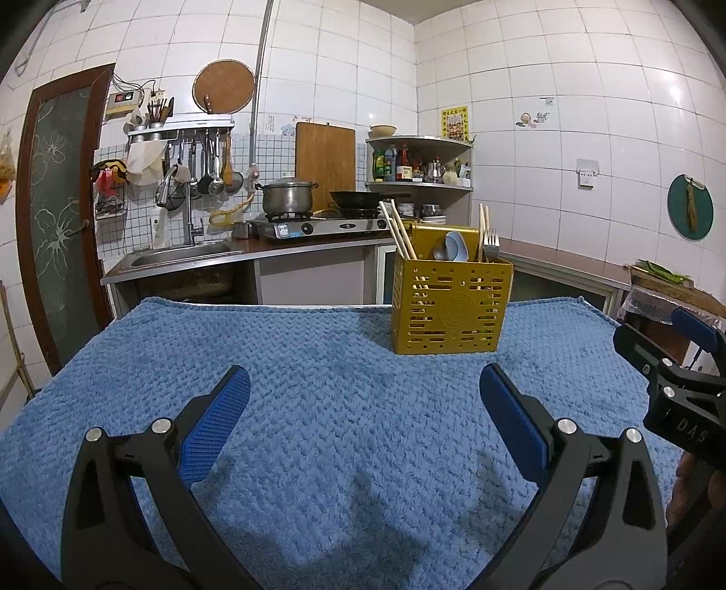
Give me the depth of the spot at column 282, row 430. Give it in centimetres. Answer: 22.6 cm
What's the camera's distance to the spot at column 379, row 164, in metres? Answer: 1.829 m
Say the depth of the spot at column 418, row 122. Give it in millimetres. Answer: 2008 mm
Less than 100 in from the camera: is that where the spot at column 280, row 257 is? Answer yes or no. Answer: Yes
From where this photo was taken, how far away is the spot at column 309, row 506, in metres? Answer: 0.153 m
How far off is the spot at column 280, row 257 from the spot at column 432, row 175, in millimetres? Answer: 1178 mm
